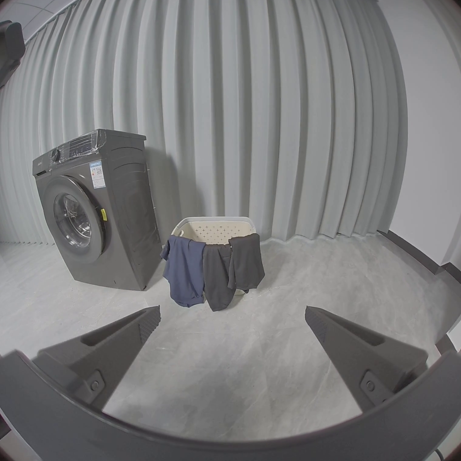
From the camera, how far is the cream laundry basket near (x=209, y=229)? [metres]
The cream laundry basket near (x=209, y=229) sits about 0.906 metres away.

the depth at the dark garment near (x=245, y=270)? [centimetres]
It's about 65.2 centimetres away.

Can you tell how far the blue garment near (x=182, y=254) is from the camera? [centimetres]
Maybe 66.1 centimetres.

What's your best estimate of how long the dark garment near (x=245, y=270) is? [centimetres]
About 23.9 centimetres.

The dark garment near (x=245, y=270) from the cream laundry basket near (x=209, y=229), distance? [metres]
I get 0.356 metres.

